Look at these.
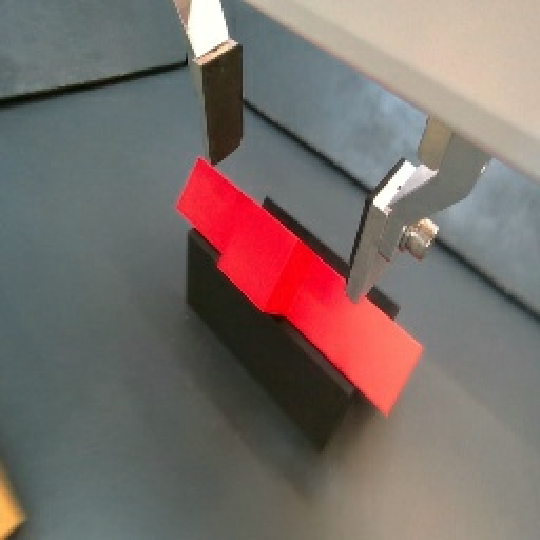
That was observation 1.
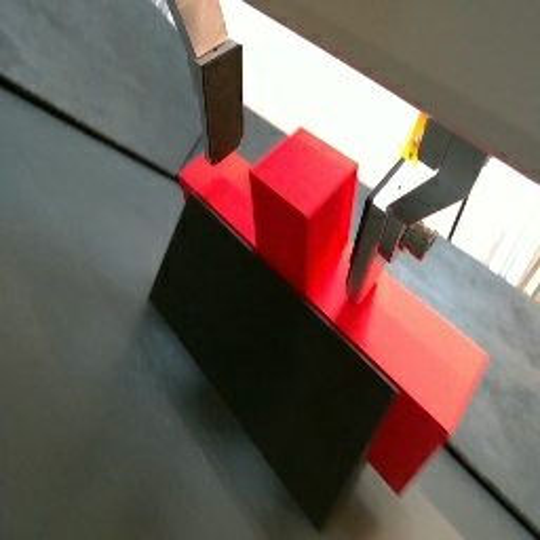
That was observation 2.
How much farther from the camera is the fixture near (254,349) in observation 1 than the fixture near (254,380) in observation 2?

62 mm

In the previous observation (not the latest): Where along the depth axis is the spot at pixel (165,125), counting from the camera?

380 mm

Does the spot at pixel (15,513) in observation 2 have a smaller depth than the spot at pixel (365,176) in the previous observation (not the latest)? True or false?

true

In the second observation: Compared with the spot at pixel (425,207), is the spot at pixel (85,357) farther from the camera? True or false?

true

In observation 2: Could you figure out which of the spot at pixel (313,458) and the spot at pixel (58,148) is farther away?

the spot at pixel (58,148)

